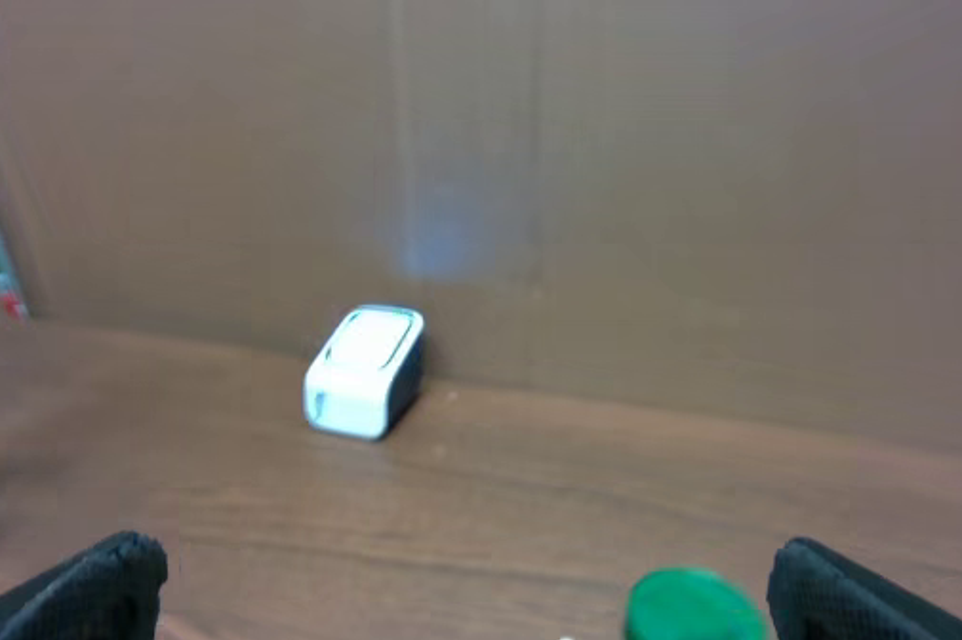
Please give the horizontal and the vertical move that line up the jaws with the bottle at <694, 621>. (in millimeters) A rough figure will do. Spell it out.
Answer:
One hundred five millimetres to the right, one hundred eighty millimetres down.
